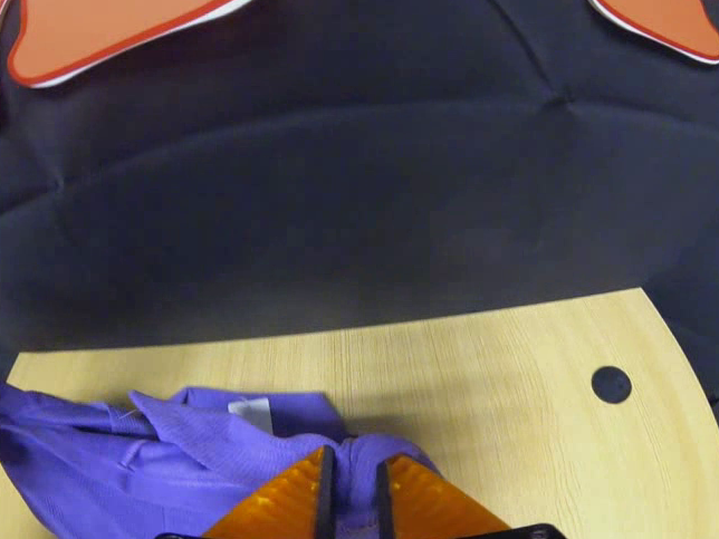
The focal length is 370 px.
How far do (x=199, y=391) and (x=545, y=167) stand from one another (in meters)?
0.431

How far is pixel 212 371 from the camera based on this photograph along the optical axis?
0.406 meters

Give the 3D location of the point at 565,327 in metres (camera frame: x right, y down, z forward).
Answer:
(0.266, 0.078, 0.403)

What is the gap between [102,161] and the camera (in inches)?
6.81

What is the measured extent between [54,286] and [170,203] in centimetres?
20.6

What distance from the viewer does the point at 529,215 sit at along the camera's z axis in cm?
26.8

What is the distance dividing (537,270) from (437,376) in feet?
0.561

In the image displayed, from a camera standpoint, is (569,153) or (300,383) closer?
(569,153)

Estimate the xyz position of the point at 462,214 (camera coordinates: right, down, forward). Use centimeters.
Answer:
(7.9, -4.8, 26.4)

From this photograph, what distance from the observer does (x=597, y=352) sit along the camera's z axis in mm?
365

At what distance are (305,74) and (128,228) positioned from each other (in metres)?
0.181

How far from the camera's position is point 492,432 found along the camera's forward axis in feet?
1.013

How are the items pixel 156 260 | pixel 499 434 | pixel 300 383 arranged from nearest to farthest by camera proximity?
pixel 156 260 < pixel 499 434 < pixel 300 383

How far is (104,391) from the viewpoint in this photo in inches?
15.16

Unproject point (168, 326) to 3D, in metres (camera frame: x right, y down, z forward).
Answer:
(-0.229, 0.073, 0.382)

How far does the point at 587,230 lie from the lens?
11.40 inches

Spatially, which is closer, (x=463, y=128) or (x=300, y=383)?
(x=463, y=128)

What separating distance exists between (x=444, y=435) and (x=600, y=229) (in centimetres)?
27.6

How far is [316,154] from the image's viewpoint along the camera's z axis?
0.203 metres

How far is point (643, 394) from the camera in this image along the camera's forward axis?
302 millimetres

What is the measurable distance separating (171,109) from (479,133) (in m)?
0.177

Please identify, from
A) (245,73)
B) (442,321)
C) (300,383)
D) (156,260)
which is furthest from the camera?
(442,321)

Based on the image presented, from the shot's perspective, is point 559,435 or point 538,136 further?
point 559,435
